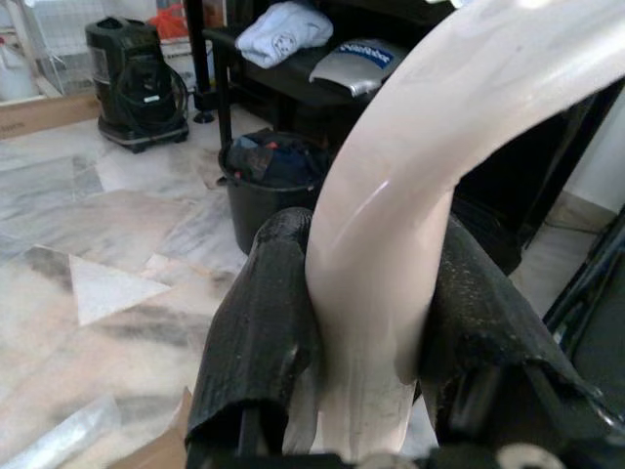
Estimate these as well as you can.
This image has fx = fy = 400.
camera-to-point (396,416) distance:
0.08 meters
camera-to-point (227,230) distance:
1.16 meters
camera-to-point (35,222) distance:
1.09 meters
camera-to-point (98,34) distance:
1.26 meters
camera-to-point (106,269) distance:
1.00 meters
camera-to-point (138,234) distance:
1.11 meters
